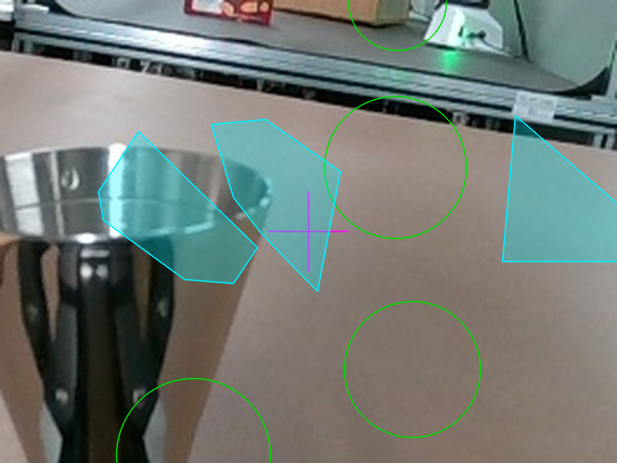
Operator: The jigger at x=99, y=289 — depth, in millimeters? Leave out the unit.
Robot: 106
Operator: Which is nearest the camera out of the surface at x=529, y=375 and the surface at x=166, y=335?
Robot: surface at x=166, y=335
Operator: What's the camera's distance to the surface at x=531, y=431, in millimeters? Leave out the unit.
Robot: 416
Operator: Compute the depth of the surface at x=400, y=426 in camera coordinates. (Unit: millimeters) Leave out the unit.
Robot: 394
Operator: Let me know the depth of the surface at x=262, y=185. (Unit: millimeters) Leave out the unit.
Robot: 134
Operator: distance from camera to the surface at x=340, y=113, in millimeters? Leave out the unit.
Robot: 1152
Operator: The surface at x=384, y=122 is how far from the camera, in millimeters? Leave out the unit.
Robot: 1151
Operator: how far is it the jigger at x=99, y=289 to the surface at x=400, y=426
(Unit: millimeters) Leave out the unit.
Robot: 304
